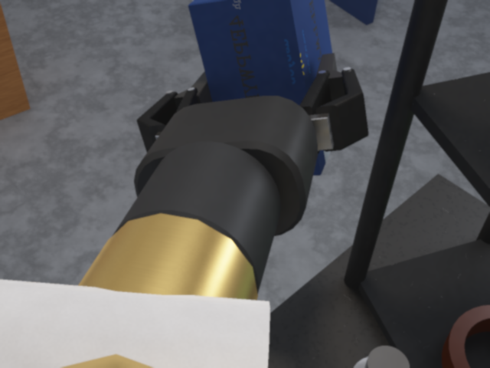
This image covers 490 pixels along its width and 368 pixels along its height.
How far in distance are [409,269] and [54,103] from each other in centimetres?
144.2

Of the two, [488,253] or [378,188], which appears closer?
[378,188]

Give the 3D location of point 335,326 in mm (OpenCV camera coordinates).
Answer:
(83, 131, 571)

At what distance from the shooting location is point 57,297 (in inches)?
7.16

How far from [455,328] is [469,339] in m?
0.03

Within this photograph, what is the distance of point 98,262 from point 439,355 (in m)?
0.41

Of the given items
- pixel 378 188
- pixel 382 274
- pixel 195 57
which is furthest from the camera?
pixel 195 57

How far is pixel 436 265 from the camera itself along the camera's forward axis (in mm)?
609

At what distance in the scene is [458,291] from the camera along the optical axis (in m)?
0.59

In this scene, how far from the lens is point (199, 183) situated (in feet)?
0.83

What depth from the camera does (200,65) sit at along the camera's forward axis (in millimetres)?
1967

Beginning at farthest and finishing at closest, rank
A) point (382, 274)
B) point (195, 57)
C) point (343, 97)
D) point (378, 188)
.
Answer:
point (195, 57) → point (382, 274) → point (378, 188) → point (343, 97)

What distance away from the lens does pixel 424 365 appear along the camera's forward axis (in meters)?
0.54

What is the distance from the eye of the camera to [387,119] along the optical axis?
0.45 meters

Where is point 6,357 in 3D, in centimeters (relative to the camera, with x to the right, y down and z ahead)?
(-6.2, 4.5, 16.2)

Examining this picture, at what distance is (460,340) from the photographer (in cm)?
52.6

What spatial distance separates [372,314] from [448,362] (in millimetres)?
84

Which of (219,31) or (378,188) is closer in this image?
(219,31)

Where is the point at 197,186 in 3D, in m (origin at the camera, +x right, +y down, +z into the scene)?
(-0.019, 0.001, 0.250)

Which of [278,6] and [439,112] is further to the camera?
[439,112]

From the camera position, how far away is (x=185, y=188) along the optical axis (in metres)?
0.25

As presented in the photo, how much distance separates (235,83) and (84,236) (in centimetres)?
115.2

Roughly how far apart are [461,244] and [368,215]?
0.16 meters
